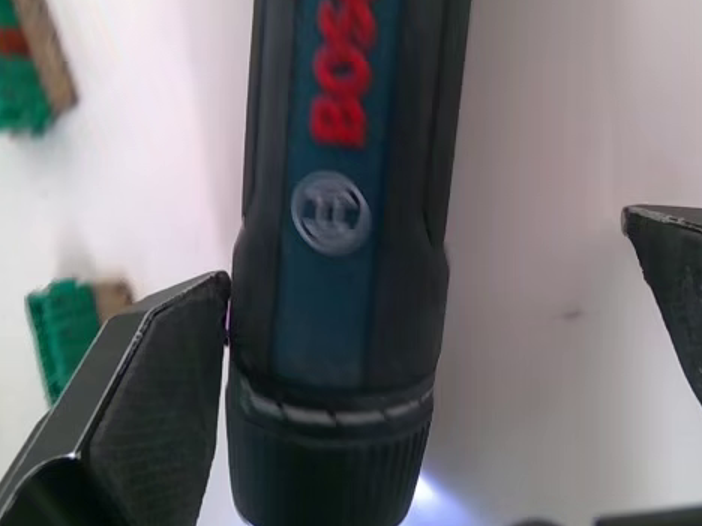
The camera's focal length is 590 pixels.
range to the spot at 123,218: 14.2 centimetres.
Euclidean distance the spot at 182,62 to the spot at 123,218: 4.0 centimetres.
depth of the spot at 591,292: 10.2 centimetres.
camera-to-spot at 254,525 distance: 10.1 centimetres.
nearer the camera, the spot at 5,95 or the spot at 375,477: The spot at 375,477.
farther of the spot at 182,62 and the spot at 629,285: The spot at 182,62.
